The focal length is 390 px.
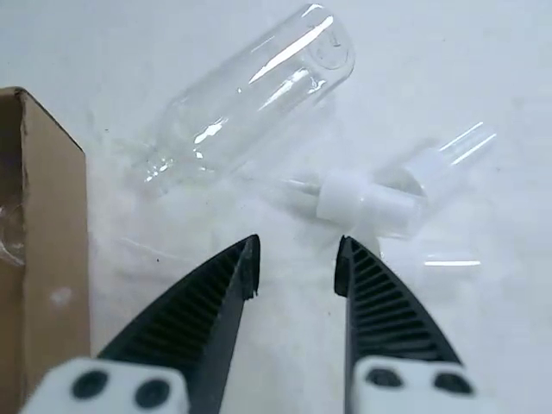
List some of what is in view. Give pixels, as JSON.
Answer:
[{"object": "bare clear bottle", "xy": [250, 96]}]

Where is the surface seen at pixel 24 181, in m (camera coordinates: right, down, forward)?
(-0.087, -0.007, 0.139)

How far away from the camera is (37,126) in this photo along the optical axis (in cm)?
15.6

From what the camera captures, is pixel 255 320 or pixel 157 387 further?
pixel 255 320

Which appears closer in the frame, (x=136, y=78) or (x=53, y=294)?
(x=53, y=294)

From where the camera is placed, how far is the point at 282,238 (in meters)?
0.187

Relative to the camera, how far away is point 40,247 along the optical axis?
141mm

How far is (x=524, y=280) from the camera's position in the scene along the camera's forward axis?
0.577 feet

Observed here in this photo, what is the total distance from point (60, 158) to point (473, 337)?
0.195m

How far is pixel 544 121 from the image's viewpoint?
201 mm

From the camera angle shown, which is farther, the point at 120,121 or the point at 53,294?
the point at 120,121

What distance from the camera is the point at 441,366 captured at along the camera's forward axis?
82 millimetres

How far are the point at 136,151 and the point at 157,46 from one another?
6.9 cm

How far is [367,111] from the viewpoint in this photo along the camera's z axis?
20.8 centimetres

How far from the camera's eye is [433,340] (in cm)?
9.1

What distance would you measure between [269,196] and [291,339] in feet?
0.222

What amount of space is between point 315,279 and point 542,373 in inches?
4.01

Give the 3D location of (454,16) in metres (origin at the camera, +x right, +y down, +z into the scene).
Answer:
(0.106, -0.107, 0.228)
